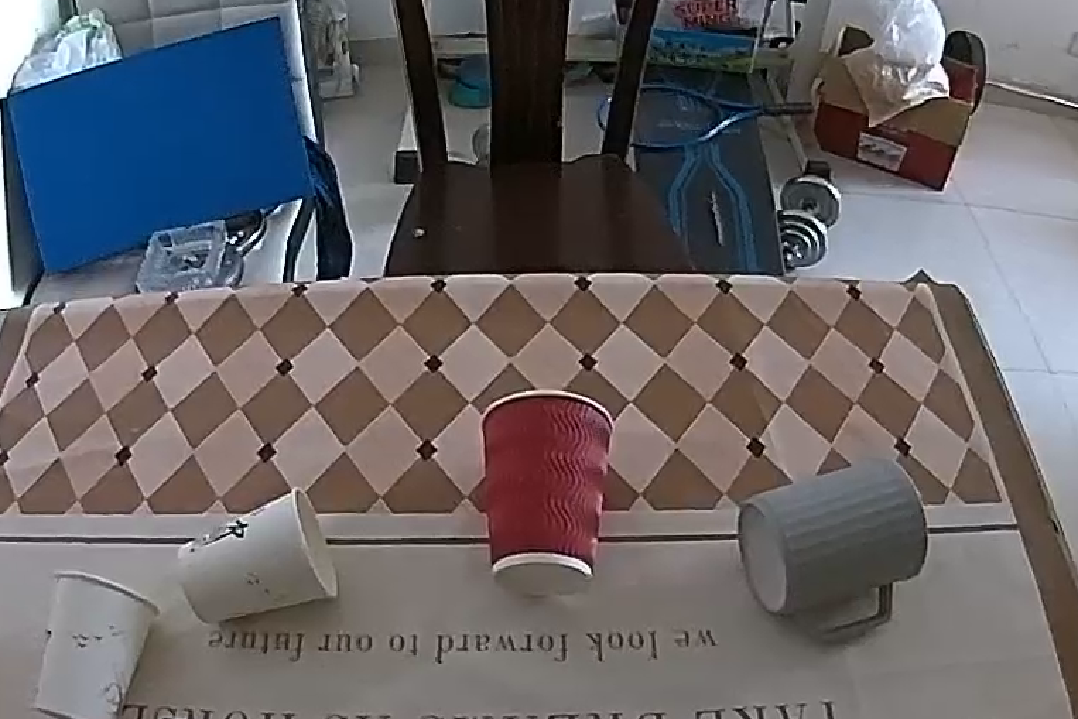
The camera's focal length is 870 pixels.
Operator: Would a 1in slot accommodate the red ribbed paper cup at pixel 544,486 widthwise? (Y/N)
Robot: N
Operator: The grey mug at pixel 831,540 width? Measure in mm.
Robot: 122mm
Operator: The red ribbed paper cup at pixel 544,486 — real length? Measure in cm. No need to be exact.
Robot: 13cm
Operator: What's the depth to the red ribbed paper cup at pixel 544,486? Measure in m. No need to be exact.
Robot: 0.54m
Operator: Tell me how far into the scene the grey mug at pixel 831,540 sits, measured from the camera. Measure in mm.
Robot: 521mm
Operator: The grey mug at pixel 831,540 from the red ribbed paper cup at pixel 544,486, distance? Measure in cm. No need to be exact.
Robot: 18cm
